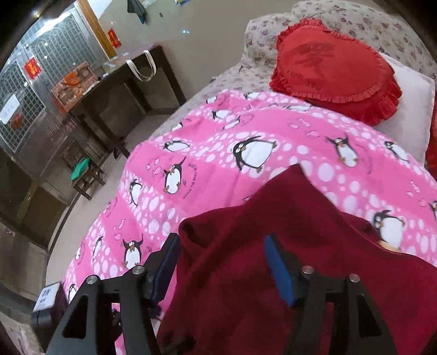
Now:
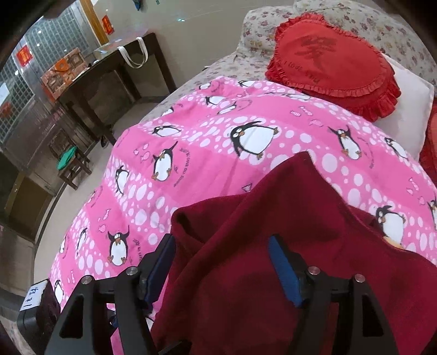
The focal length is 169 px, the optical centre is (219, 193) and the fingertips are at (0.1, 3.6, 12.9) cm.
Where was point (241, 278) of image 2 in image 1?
[240, 278]
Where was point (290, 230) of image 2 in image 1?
[286, 236]
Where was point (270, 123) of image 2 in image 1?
[269, 137]
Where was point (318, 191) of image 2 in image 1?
[311, 200]
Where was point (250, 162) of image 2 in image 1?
[251, 175]
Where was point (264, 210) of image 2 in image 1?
[260, 218]
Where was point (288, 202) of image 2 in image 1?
[282, 211]
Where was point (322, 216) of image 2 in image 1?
[314, 223]
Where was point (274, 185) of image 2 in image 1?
[268, 197]
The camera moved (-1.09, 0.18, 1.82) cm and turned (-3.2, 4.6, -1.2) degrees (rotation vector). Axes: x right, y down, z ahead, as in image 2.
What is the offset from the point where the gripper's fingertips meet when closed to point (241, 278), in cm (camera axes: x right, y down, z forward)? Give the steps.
Match in image 1: (240, 278)
Lens distortion: large, but it has little effect on this depth
Without the rotation = (240, 278) rotated by (3.2, -4.6, 1.2) degrees = (224, 266)
Parallax in x = 224 - 241 = -17 px
Pixels from centre = 224 - 219 = 5 px
Depth = (focal length * move right - pixels from centre * move ahead) / parallax = (169 * (-1.09) - 5 * 1.82) / (-17) = (-184.21 - 9.1) / (-17) = -193.31 / (-17) = 11.4 cm
Right of the camera ~ 1.6 cm
Down from the camera ~ 6.3 cm
From the fingertips = (right, down, depth) - fingertips = (1.6, 6.3, 11.4) - (0.1, 3.6, 12.9) = (1.5, 2.7, -1.5) cm
Between the fingers? no
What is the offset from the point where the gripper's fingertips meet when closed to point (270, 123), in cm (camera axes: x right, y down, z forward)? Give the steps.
Match in image 1: (269, 137)
Lens distortion: too large to triangulate
Depth ~ 17.5 cm
Right of the camera ~ 5.8 cm
Down from the camera ~ -8.1 cm
From the fingertips = (right, down, depth) - fingertips = (5.8, -8.1, 17.5) - (0.1, 3.6, 12.9) = (5.7, -11.7, 4.6) cm
Between the fingers? no
